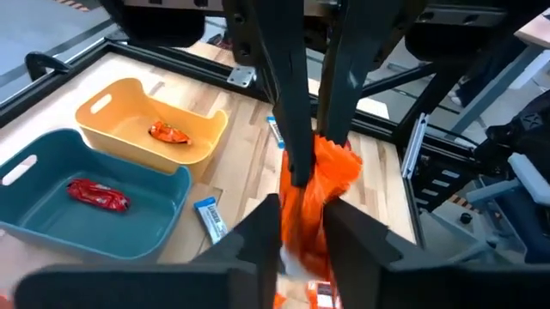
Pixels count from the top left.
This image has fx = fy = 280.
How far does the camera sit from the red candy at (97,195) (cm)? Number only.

38.7

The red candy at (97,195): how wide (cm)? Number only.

2.9

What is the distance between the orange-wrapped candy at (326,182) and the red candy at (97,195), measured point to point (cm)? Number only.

39.7

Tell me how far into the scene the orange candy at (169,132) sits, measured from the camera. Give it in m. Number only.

0.493

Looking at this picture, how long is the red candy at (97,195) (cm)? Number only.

8.8

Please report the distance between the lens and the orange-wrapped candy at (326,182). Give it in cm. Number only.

9.9

